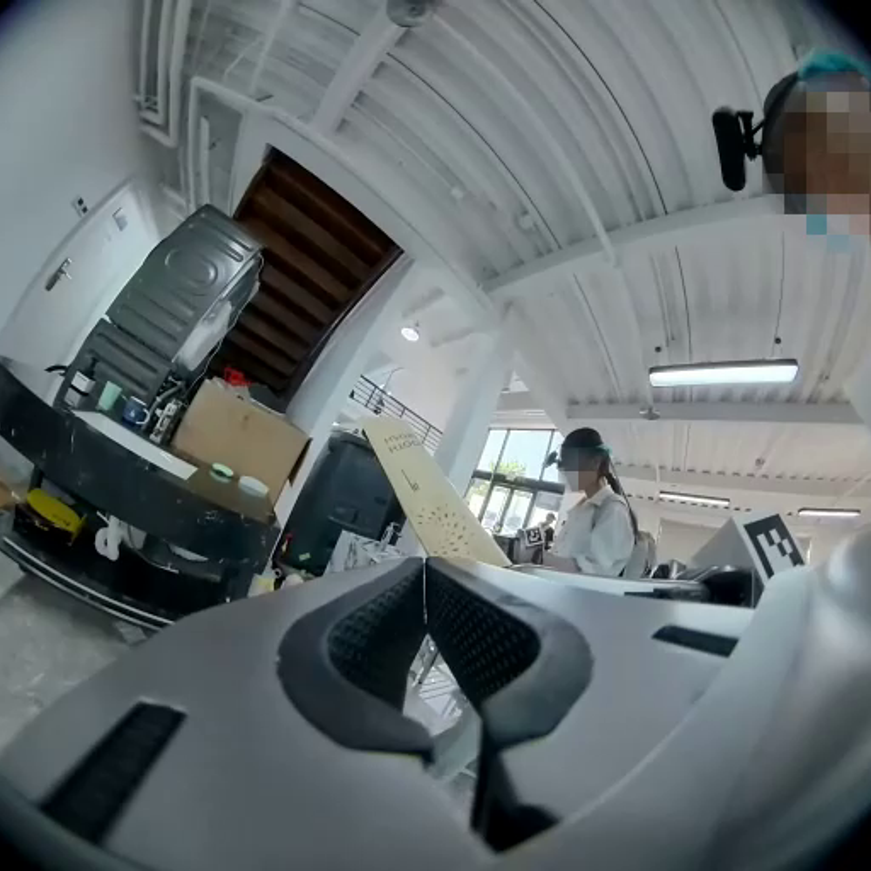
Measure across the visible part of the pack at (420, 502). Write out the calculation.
Real size ≈ 3.8 cm
Edges: (405, 514), (449, 482)
Size in pixels = √((449 - 405)² + (514 - 482)²) = 54 px
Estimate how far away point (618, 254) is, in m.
1.079
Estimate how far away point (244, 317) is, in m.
2.093
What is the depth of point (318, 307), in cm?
211.6
